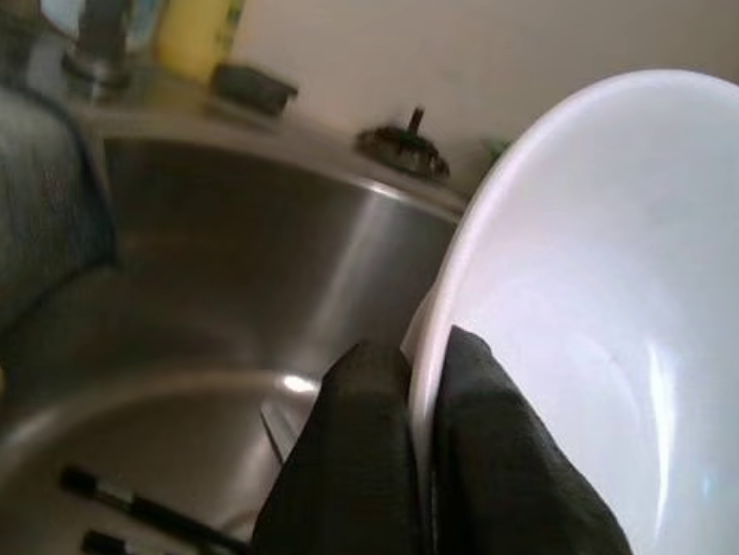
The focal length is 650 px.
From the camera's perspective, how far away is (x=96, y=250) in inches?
11.41

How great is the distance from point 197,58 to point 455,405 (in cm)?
40.9

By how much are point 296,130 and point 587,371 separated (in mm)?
335

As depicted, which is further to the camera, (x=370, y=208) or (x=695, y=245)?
(x=370, y=208)

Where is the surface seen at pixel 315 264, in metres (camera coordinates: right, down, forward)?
(-0.034, -0.008, 0.409)

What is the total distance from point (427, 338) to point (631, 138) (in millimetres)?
66

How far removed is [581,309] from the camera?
144mm

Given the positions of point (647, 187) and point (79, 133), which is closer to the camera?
point (647, 187)

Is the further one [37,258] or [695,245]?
[37,258]

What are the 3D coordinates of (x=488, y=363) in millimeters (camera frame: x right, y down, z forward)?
(14, 10, 78)

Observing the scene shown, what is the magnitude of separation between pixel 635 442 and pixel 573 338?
3.2 centimetres

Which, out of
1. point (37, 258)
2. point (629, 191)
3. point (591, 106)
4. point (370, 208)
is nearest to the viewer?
point (591, 106)

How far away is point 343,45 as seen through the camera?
0.47 metres

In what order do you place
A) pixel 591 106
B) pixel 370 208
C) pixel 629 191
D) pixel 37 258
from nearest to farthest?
pixel 591 106 → pixel 629 191 → pixel 37 258 → pixel 370 208

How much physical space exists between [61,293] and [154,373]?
0.317 ft

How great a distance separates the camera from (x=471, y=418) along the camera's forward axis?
69mm

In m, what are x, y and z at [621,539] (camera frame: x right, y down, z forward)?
(0.024, 0.025, 0.061)

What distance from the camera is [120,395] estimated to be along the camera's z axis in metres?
0.37

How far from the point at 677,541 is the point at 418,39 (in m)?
0.40

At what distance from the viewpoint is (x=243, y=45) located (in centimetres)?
46.1

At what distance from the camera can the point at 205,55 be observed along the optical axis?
1.409 ft

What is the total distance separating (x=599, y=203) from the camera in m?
0.13

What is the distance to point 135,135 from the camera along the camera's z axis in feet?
1.04
